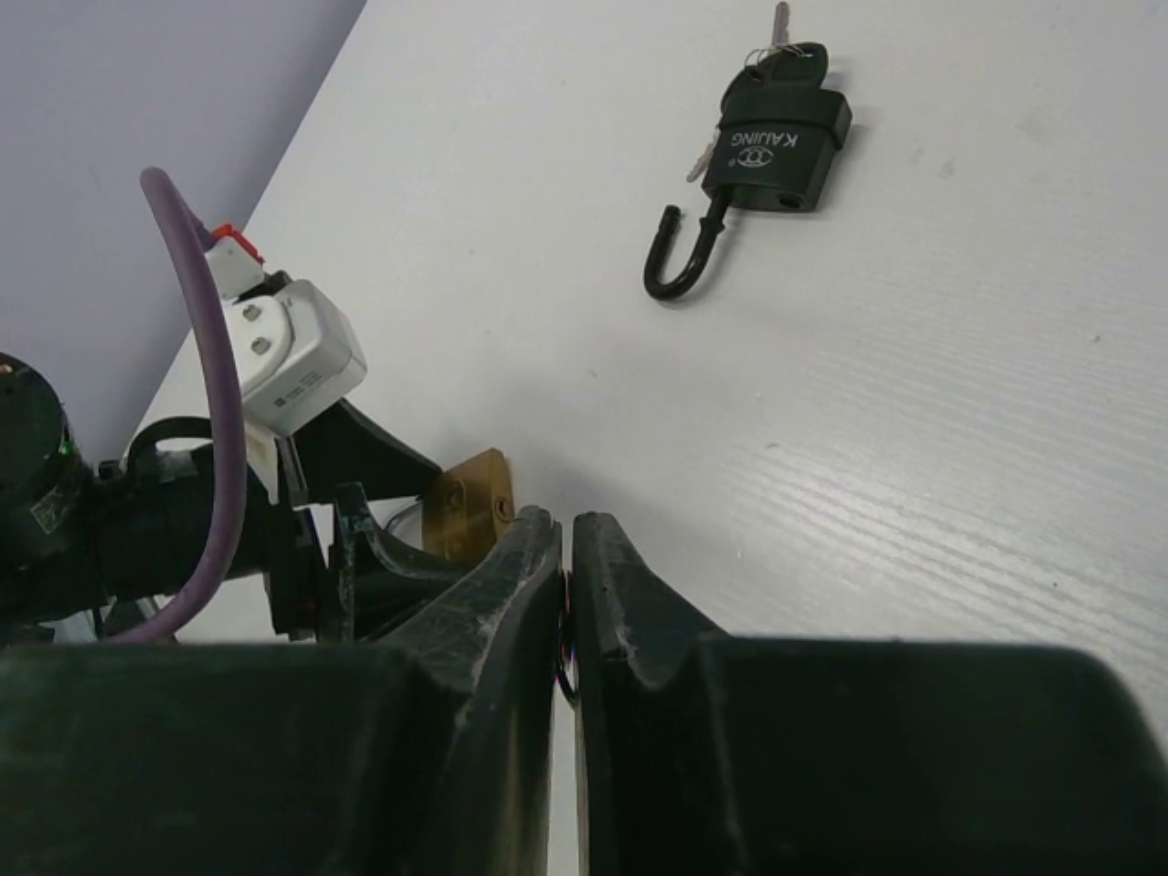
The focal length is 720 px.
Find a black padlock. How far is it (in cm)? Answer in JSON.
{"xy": [785, 126], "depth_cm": 31.3}
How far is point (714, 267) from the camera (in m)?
0.34
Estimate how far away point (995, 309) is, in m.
0.26
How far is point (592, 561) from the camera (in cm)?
10.6
